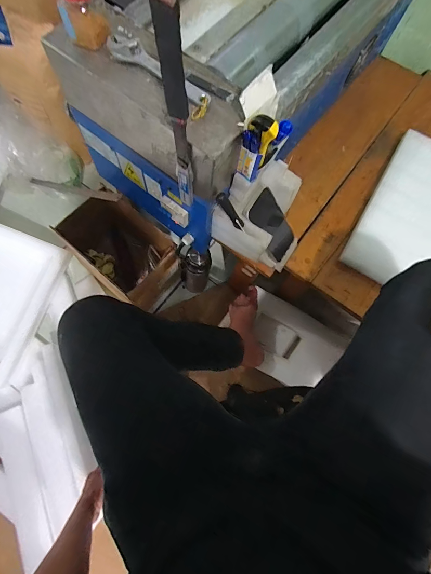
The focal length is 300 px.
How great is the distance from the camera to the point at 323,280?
709mm

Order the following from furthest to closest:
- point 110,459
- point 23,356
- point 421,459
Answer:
point 23,356 > point 110,459 > point 421,459

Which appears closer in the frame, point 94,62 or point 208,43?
point 94,62

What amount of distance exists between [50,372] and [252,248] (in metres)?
0.68

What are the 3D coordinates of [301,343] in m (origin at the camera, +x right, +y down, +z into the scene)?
(0.253, 0.169, 0.902)

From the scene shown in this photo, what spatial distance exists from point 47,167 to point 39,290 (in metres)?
0.52

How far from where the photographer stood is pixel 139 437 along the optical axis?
1.662ft

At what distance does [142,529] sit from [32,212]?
3.507 feet

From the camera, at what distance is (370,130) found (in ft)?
2.80

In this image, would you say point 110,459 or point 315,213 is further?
point 315,213

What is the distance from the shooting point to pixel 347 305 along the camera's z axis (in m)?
0.69

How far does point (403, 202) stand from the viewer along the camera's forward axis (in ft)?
2.41

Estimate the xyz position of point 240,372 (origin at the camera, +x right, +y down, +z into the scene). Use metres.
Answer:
(0.076, 0.269, 0.941)

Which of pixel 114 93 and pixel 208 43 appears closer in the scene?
pixel 114 93

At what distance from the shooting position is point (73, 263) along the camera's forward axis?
1.07 meters

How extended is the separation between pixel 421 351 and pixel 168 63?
1.489 feet

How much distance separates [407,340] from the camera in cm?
40.8

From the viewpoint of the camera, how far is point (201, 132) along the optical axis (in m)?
0.43

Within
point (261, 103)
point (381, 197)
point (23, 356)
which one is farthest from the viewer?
point (23, 356)

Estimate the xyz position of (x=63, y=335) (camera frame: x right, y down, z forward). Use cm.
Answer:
(-27.1, 8.7, 51.9)

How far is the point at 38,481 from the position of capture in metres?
0.75

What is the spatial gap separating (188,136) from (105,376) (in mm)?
423

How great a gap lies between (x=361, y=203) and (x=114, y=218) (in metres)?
0.73
